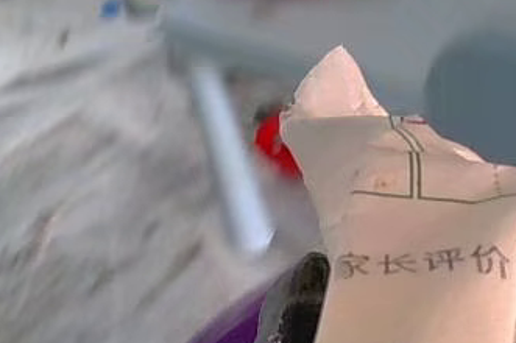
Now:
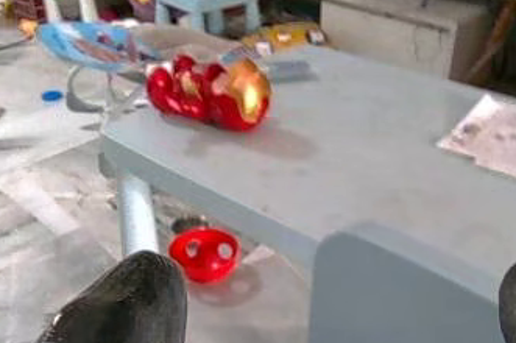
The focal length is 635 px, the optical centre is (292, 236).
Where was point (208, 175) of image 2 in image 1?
[279, 37]
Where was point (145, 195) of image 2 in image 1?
[221, 86]
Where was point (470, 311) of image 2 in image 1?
out of view
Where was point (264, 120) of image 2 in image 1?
out of view
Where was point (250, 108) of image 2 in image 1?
out of view
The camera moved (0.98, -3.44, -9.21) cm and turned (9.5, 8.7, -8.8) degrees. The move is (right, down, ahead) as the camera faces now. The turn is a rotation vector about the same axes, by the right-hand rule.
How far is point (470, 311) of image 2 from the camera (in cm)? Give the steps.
In image 1: out of view, so can't triangulate
Depth ≈ 38.3 cm
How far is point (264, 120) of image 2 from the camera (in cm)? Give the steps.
In image 1: out of view, so can't triangulate
Depth ≈ 96.2 cm
